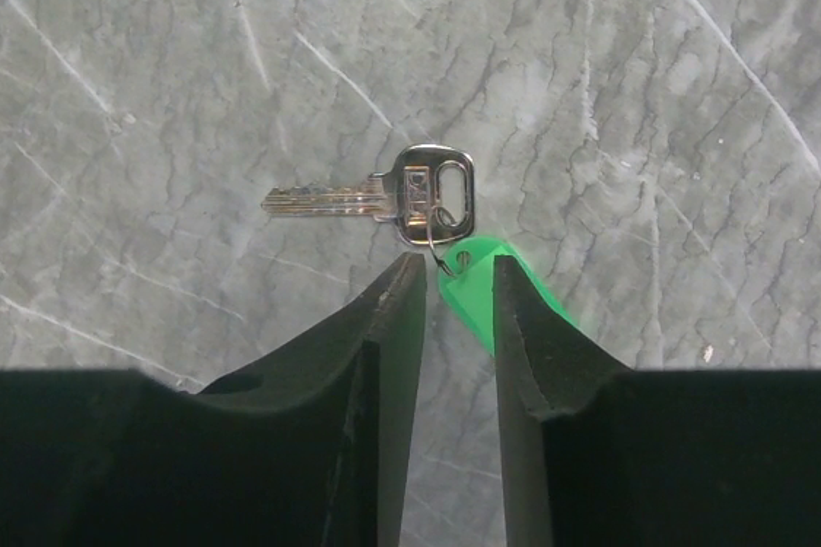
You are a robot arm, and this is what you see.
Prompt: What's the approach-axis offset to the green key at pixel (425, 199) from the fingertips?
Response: 0.020 m

